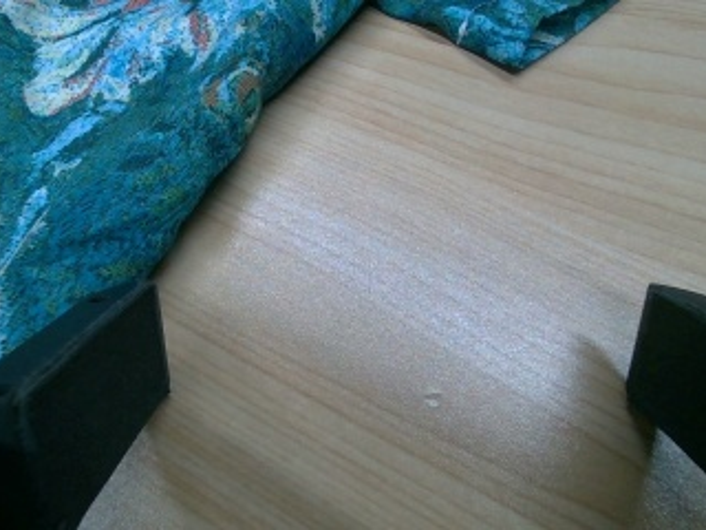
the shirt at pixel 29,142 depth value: 0.119 meters
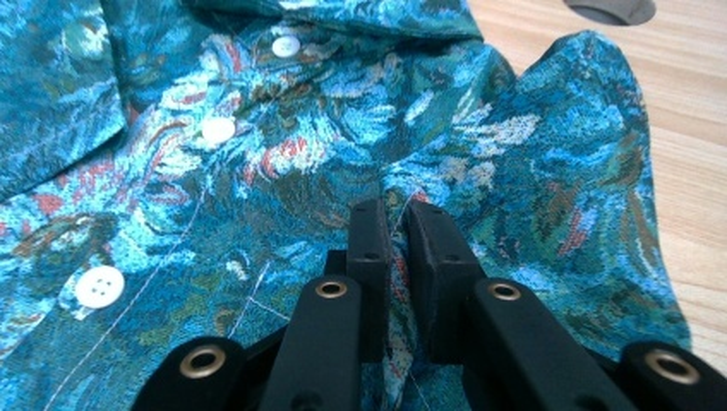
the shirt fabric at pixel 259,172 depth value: 0.136 meters
